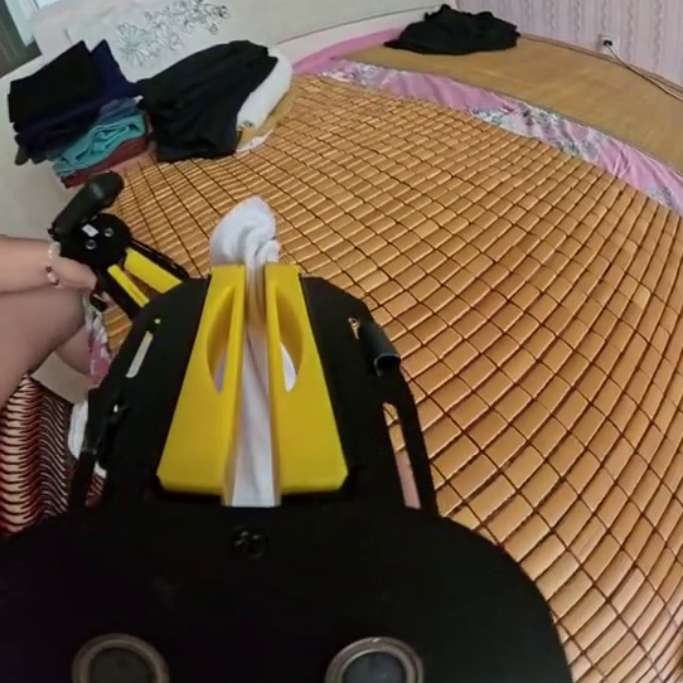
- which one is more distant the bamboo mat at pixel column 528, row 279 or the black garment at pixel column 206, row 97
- I think the black garment.
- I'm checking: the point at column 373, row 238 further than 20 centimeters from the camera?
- Yes
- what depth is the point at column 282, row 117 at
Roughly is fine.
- The camera is 75 centimeters from the point at column 282, row 117.
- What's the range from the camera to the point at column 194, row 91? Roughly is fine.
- Maybe 55 centimeters.
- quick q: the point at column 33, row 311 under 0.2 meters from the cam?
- No
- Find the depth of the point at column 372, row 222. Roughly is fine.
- Roughly 49 centimeters.
